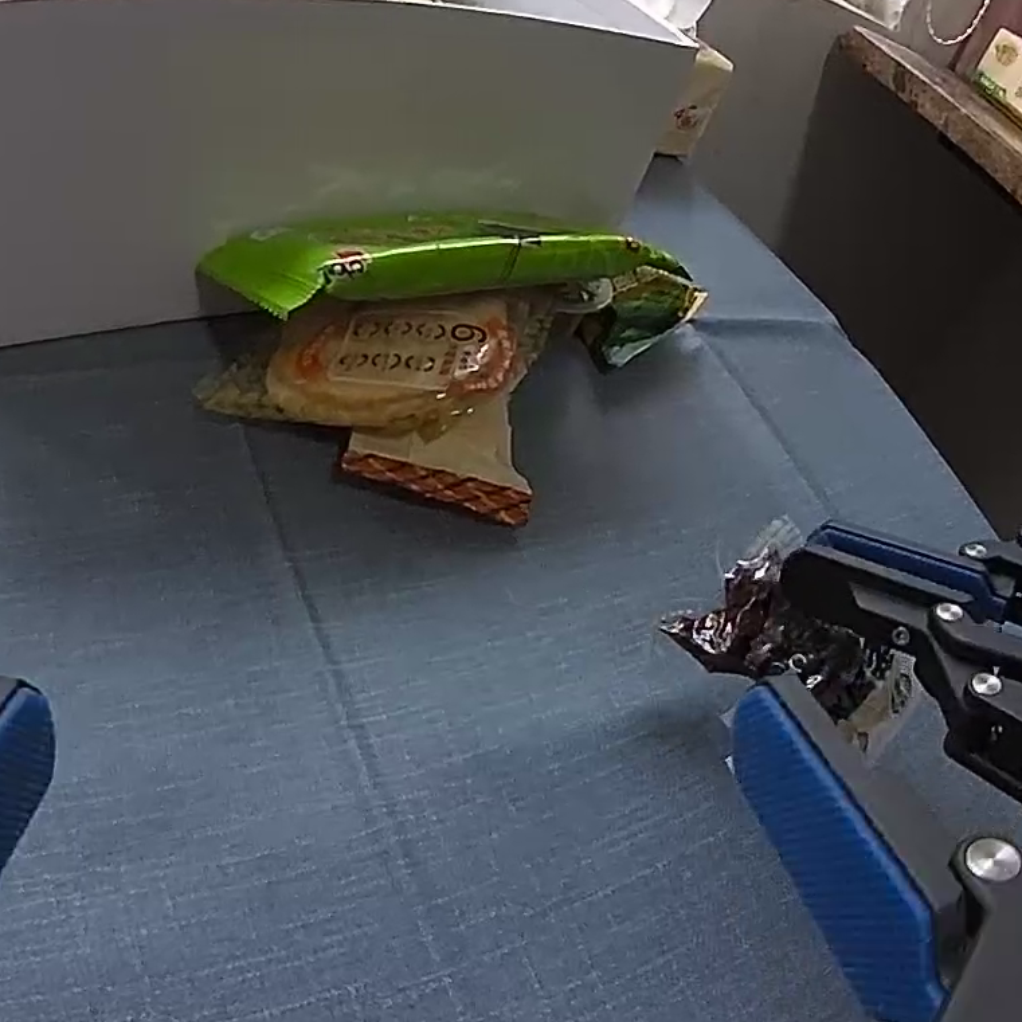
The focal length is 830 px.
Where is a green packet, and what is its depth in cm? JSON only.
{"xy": [447, 251], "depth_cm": 22.2}
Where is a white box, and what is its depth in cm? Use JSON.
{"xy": [74, 148], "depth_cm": 21.0}
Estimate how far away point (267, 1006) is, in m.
0.15
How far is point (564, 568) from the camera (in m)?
0.25
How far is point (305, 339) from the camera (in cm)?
24.7
